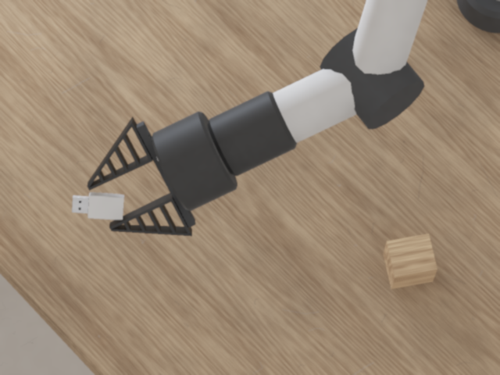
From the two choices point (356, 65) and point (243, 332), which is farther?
point (243, 332)

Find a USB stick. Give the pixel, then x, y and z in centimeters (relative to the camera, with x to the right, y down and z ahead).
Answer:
(99,205), at (-11.1, 1.4, 120.5)

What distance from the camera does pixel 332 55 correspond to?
3.858 feet

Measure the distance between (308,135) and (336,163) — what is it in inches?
6.58

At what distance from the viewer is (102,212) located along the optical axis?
1.207 metres

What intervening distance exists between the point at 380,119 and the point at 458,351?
222 millimetres

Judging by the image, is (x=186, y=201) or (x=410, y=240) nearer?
(x=186, y=201)

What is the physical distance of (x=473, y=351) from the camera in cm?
129.6

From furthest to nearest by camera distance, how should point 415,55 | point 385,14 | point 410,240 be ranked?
point 415,55 > point 410,240 > point 385,14

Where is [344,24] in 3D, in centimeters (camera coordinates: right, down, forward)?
(8.1, -13.9, 139.7)

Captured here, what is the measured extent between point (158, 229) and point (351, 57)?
0.191m

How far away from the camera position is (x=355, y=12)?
1401 mm

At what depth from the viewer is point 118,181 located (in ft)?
4.410

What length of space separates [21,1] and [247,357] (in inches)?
14.49

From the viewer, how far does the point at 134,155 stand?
1192mm

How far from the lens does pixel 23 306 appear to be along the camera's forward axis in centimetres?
204.3

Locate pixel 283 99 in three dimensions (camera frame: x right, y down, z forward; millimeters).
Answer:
(24, -63, 1179)

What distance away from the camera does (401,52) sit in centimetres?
115.3
